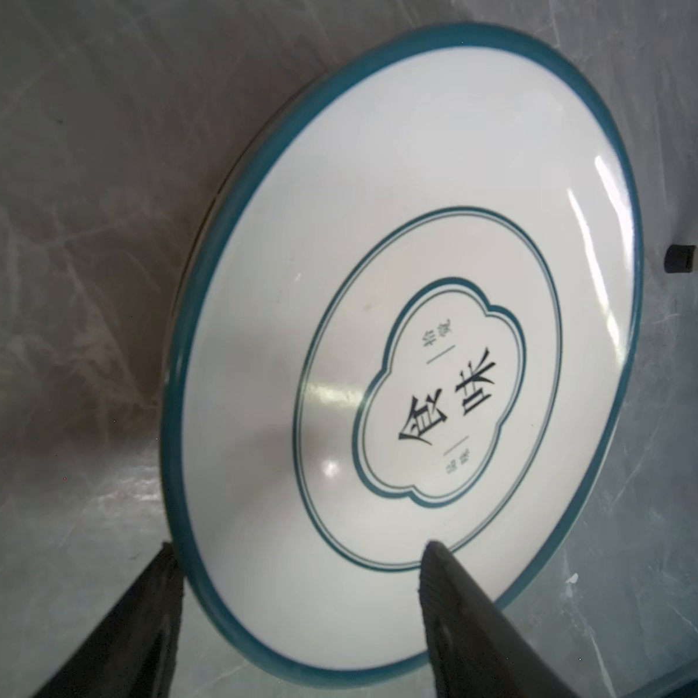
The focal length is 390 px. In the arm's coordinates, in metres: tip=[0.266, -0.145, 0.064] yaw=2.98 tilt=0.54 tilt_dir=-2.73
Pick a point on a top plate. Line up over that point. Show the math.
Top plate: at (409, 306)
Where the gripper would land: (285, 531)
Gap right in the image: about 0.044 m
Gap up in the image: about 0.055 m
Image right, in the arm's axes = (cos(yaw), sin(yaw)) = (cos(2.98), sin(2.98)) = (-0.987, 0.161)
Image up, in the arm's axes = (-sin(yaw), cos(yaw)) = (-0.161, -0.987)
Move = gap right * image right + gap up * image up = 0.044 * (-0.987, 0.161) + 0.055 * (-0.161, -0.987) = (-0.052, -0.047) m
Target = tip + move = (0.266, -0.145) + (-0.052, -0.047) = (0.214, -0.192) m
Length of the move = sqrt((-0.052)^2 + (-0.047)^2) = 0.070 m
Lined up to begin with (within 0.02 m)? 0.070 >= 0.02, so no
